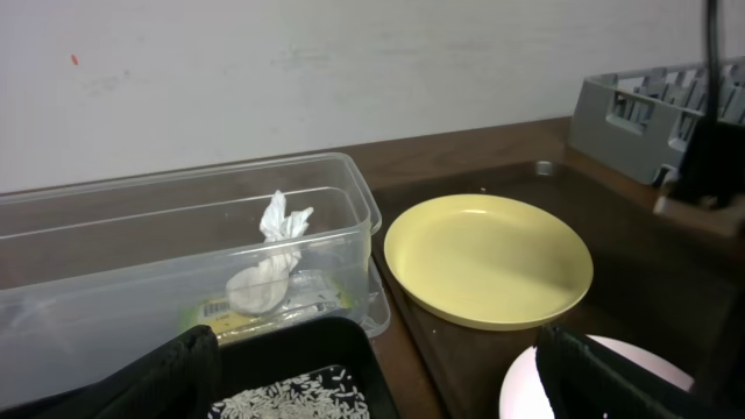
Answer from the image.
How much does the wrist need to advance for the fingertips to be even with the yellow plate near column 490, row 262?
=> about 22.9 cm
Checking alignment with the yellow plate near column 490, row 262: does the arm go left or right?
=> right
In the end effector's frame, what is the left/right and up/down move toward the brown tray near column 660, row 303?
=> right by 23.7 cm, down by 13.4 cm
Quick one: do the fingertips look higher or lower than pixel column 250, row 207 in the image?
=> lower
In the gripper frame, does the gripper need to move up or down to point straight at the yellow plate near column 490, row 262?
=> down
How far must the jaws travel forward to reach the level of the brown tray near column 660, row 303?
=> about 17.5 cm
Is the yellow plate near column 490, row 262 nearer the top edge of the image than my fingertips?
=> yes
